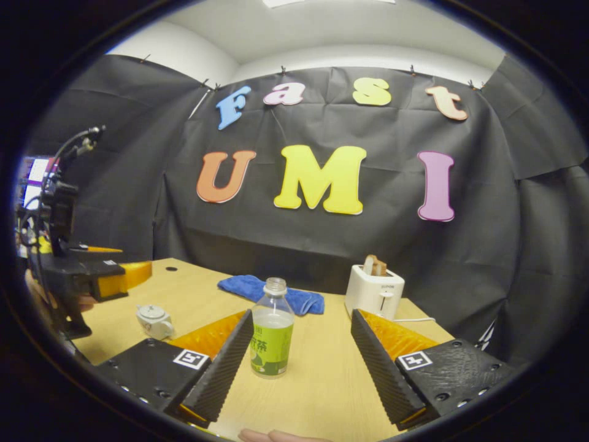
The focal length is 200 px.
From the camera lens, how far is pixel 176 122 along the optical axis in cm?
108.6

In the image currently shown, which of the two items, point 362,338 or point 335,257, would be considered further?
point 335,257

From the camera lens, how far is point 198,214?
3.123 feet

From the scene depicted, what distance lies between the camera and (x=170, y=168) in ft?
3.55

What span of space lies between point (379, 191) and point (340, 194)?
0.15 m

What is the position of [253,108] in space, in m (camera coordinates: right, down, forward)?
(-0.259, -0.767, 0.984)

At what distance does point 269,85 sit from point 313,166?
814mm

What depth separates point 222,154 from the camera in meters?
0.98

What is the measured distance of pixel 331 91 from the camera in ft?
2.72

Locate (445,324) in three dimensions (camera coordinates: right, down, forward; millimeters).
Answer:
(584, 460, 493)

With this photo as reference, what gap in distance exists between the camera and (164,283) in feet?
1.91

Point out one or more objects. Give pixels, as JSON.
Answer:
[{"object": "water bottle", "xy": [271, 335]}]

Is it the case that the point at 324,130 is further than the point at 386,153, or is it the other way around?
the point at 324,130

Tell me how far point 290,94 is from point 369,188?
0.78 m

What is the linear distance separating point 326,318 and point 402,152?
0.73 meters

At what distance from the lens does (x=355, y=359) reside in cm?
29.1

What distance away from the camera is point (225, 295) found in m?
0.59

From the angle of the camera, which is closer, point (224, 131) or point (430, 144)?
point (430, 144)
